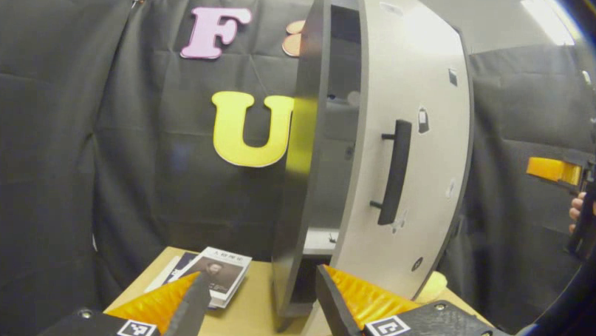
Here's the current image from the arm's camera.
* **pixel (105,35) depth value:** 599 millimetres.
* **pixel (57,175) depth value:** 505 millimetres.
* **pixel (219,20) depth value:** 853 millimetres.
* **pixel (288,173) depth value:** 681 millimetres.
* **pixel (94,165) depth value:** 696 millimetres.
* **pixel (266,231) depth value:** 927 millimetres.
